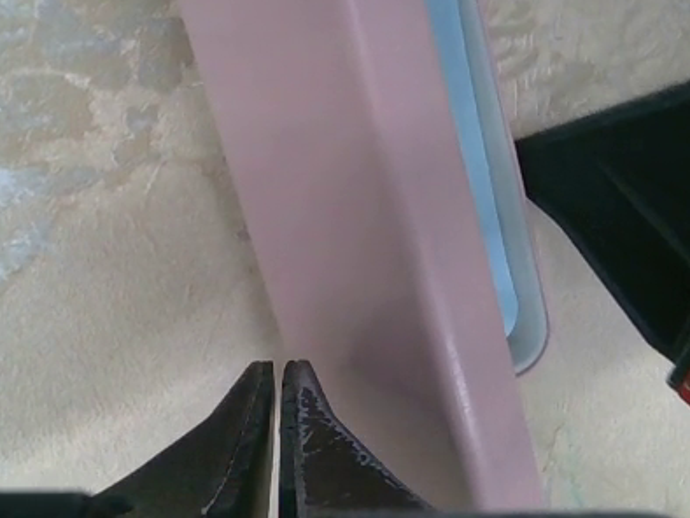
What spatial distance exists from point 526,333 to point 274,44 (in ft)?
0.435

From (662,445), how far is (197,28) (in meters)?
0.218

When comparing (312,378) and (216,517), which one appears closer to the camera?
(216,517)

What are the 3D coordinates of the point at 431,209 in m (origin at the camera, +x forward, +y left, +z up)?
(0.111, -0.014, 0.008)

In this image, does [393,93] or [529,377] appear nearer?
[393,93]

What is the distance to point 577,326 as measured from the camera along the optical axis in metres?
0.232

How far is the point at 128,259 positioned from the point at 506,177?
0.111 m

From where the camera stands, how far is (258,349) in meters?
0.190

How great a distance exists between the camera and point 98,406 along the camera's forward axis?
0.574 feet

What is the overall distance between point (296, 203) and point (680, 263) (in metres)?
0.096

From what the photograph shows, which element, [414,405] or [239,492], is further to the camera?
[414,405]

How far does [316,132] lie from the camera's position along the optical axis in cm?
12.1

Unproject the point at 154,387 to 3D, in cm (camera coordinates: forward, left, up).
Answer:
(18.0, 5.1, -3.4)

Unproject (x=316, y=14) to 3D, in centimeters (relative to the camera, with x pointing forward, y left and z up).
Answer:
(10.9, 0.5, 3.9)

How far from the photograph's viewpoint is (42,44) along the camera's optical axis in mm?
161

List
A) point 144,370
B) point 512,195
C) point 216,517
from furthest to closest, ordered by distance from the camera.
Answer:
point 512,195 > point 144,370 > point 216,517

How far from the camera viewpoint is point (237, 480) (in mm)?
82

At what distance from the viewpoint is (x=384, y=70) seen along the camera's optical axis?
10.6cm

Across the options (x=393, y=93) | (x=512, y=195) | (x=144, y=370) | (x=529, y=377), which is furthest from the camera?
(x=529, y=377)

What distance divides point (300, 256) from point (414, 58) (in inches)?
2.00

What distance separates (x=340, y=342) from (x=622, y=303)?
3.05 inches

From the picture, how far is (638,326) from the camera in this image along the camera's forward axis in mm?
167

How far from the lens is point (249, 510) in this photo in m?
0.077
